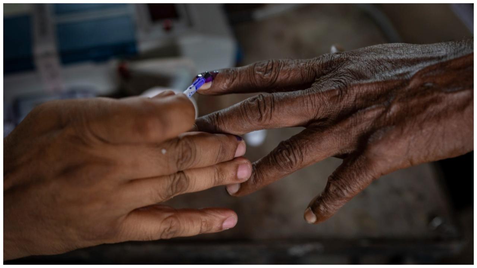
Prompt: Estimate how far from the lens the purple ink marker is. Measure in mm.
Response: Approximately 339 millimetres.

